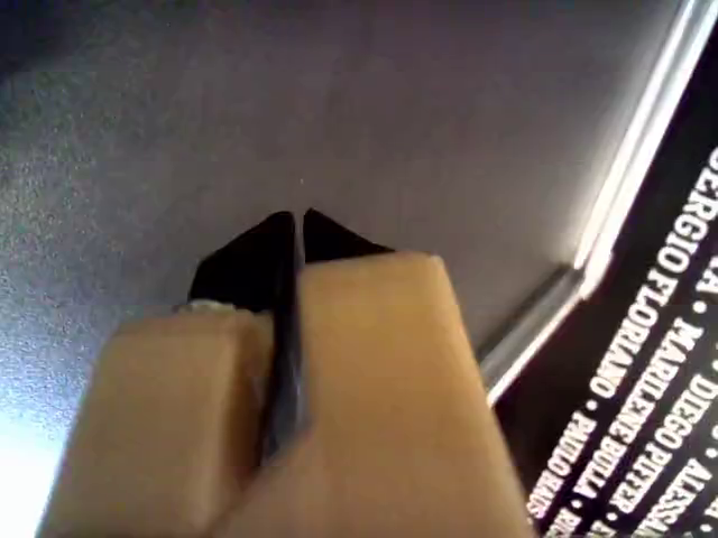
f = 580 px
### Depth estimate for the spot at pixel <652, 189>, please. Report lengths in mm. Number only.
566

